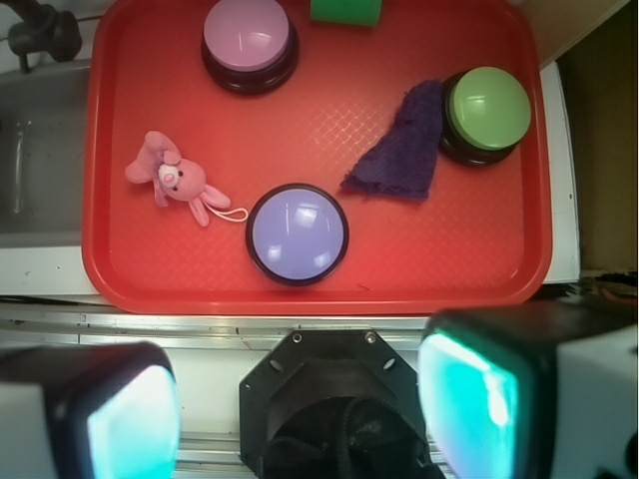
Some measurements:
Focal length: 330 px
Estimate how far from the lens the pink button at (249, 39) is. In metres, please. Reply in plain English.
The pink button at (249, 39) sits 0.260 m from the camera.
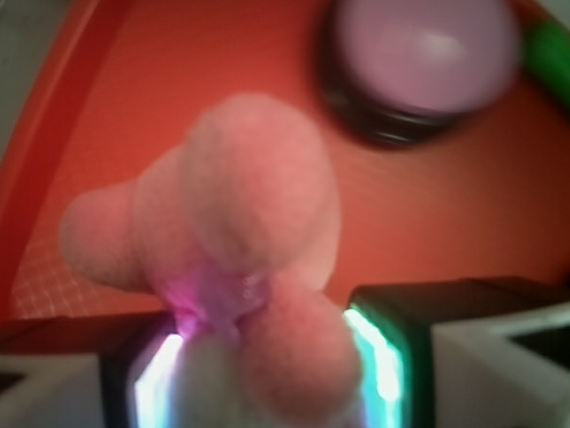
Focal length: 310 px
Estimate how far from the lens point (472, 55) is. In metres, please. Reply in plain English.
Point (472, 55) sits 0.115 m from the camera.
